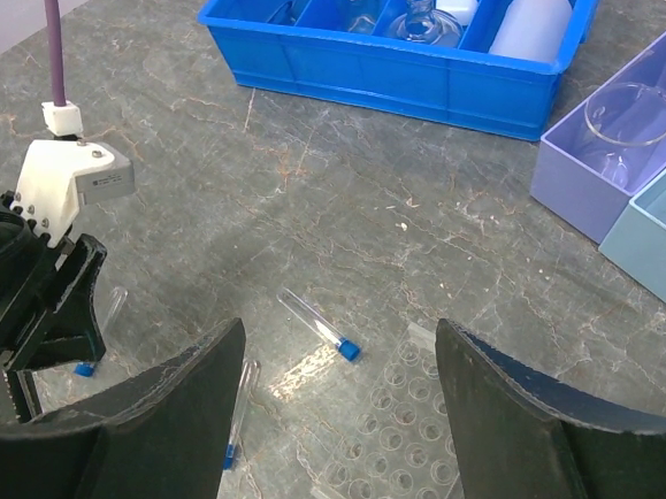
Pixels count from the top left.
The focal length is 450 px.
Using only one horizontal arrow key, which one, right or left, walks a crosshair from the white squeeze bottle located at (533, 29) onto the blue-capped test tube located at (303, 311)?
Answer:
left
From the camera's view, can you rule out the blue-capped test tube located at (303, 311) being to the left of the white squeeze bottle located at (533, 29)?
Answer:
no
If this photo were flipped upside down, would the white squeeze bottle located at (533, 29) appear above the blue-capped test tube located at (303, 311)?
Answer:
no
